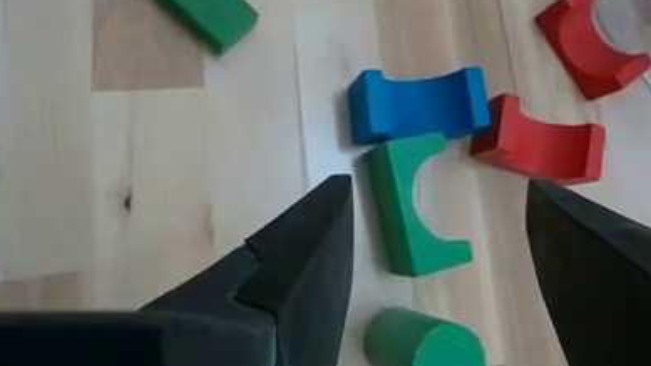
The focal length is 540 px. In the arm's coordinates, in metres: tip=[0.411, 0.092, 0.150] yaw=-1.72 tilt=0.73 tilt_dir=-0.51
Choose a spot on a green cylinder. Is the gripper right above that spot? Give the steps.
Green cylinder: at (420, 346)
Spot straight below the gripper: (322, 243)
Gap right in the image ≈ 0.027 m
Gap up in the image ≈ -0.039 m
Image right, in the arm's axes = (cos(yaw), sin(yaw)) = (cos(-1.72), sin(-1.72)) = (-0.149, -0.989)
Image up, in the arm's axes = (-sin(yaw), cos(yaw)) = (0.989, -0.149)
Move = gap right × image right + gap up × image up = 0.027 × (-0.149, -0.989) + (-0.039) × (0.989, -0.149) = (-0.043, -0.021) m
Goal = tip + move = (0.411, 0.092) + (-0.043, -0.021) = (0.368, 0.071) m
Length of the move = √((-0.043)² + (-0.021)²) = 0.048 m
Lined up (within 0.02 m)? 0.048 ≥ 0.02, so no
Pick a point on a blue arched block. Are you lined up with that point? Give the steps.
Blue arched block: at (402, 109)
Spot straight below the gripper: (322, 243)
Gap right in the image ≈ 0.033 m
Gap up in the image ≈ 0.063 m
Image right, in the arm's axes = (cos(yaw), sin(yaw)) = (cos(-1.72), sin(-1.72)) = (-0.149, -0.989)
Image up, in the arm's axes = (-sin(yaw), cos(yaw)) = (0.989, -0.149)
Move = gap right × image right + gap up × image up = 0.033 × (-0.149, -0.989) + 0.063 × (0.989, -0.149) = (0.057, -0.042) m
Goal = tip + move = (0.411, 0.092) + (0.057, -0.042) = (0.468, 0.050) m
Length of the move = √(0.057² + (-0.042)²) = 0.071 m
Lined up (within 0.02 m)? 0.071 ≥ 0.02, so no
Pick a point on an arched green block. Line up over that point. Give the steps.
Arched green block: at (424, 254)
Spot straight below the gripper: (322, 243)
Gap right in the image ≈ 0.039 m
Gap up in the image ≈ -0.006 m
Image right, in the arm's axes = (cos(yaw), sin(yaw)) = (cos(-1.72), sin(-1.72)) = (-0.149, -0.989)
Image up, in the arm's axes = (-sin(yaw), cos(yaw)) = (0.989, -0.149)
Move = gap right × image right + gap up × image up = 0.039 × (-0.149, -0.989) + (-0.006) × (0.989, -0.149) = (-0.012, -0.038) m
Goal = tip + move = (0.411, 0.092) + (-0.012, -0.038) = (0.399, 0.054) m
Length of the move = √((-0.012)² + (-0.038)²) = 0.040 m
Lined up to begin with (within 0.02 m)? 0.040 ≥ 0.02, so no
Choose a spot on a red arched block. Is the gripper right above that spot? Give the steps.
Red arched block: at (606, 69)
Spot straight below the gripper: (322, 243)
Gap right in the image ≈ 0.151 m
Gap up in the image ≈ 0.097 m
Image right, in the arm's axes = (cos(yaw), sin(yaw)) = (cos(-1.72), sin(-1.72)) = (-0.149, -0.989)
Image up, in the arm's axes = (-sin(yaw), cos(yaw)) = (0.989, -0.149)
Move = gap right × image right + gap up × image up = 0.151 × (-0.149, -0.989) + 0.097 × (0.989, -0.149) = (0.073, -0.164) m
Goal = tip + move = (0.411, 0.092) + (0.073, -0.164) = (0.484, -0.072) m
Length of the move = √(0.073² + (-0.164)²) = 0.180 m
Lined up (within 0.02 m)? 0.180 ≥ 0.02, so no
